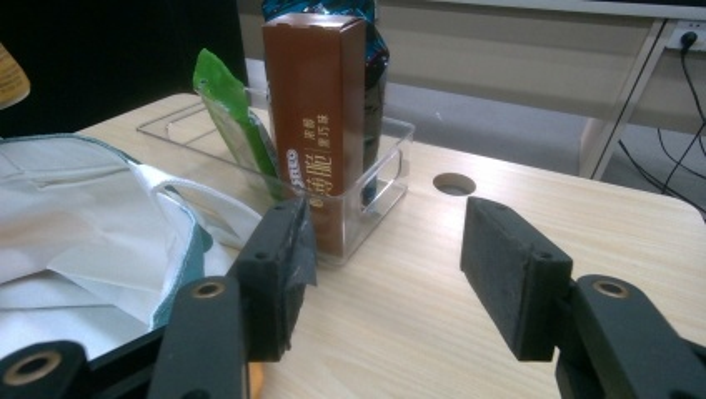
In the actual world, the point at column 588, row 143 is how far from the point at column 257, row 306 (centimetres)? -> 189.3
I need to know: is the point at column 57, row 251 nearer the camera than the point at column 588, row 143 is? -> yes
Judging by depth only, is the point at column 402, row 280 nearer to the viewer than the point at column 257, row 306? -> no
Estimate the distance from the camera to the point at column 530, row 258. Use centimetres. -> 7.0
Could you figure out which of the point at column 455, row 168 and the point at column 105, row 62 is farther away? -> point at column 105, row 62
